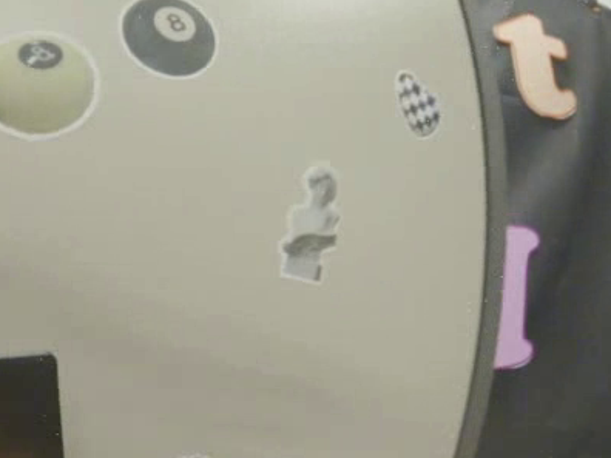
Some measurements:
Judge whether point [550, 324] lies more than 200 centimeters away from the camera.
A. Yes
B. No
Answer: B
does point [571, 232] sit further than 240 centimeters away from the lens
A. No
B. Yes
Answer: A
depth of point [550, 62]
A. 99 centimeters
B. 34 centimeters
C. 20 centimeters
D. 58 centimeters
Answer: A
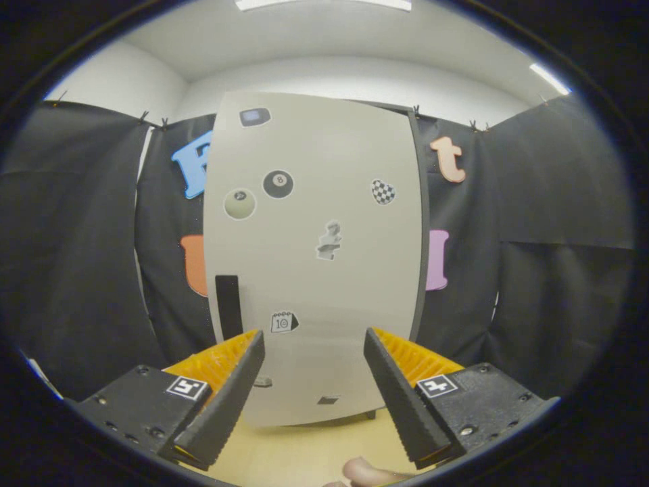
Judge whether point [489, 302] lies more than 160 centimeters away from the camera.
A. No
B. Yes
Answer: A
does point [466, 313] sit further than 50 centimeters away from the lens
A. Yes
B. No
Answer: A
depth of point [157, 204]
A. 120 centimeters
B. 174 centimeters
C. 57 centimeters
D. 83 centimeters
Answer: D
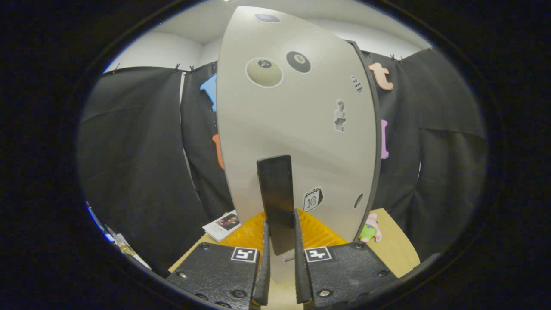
Judge whether the booklet @ [221, 225] lies more than 40 centimeters away from the camera.
A. No
B. Yes
Answer: B
does point [220, 197] sit further than 50 centimeters away from the lens
A. Yes
B. No
Answer: A
depth of point [356, 235]
A. 186 centimeters
B. 41 centimeters
C. 394 centimeters
D. 88 centimeters
Answer: B
